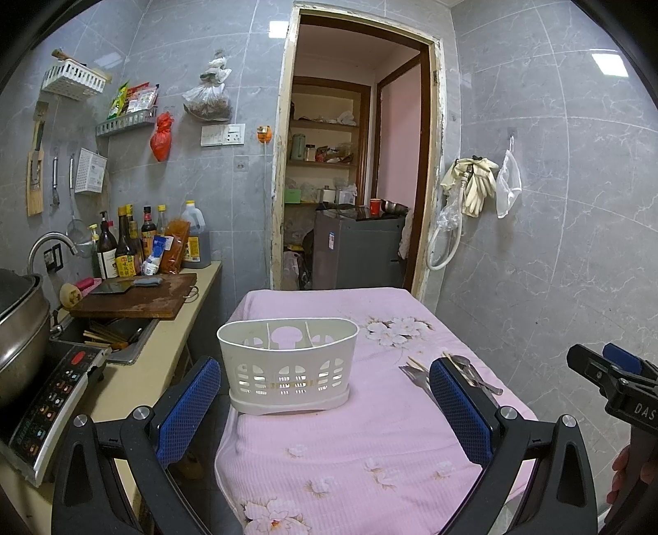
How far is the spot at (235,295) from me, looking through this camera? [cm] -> 103.4
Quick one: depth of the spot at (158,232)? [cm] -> 82.3
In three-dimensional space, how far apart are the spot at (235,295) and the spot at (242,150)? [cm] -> 59.5
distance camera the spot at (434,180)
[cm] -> 104.1
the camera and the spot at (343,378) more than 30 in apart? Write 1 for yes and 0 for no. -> 0
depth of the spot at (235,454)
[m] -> 0.258
